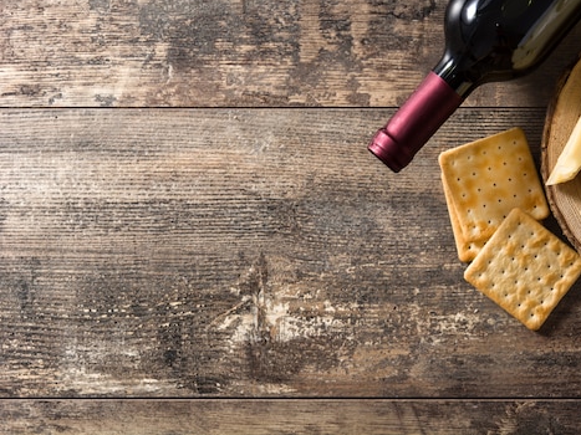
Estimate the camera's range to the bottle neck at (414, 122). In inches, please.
30.4 inches
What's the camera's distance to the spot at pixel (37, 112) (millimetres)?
925 millimetres
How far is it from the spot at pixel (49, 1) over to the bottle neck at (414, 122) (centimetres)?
33.6 centimetres
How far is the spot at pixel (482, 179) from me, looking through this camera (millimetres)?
891 millimetres
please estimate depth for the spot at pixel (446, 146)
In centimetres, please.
90.4 centimetres
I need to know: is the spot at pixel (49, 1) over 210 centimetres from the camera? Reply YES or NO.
NO
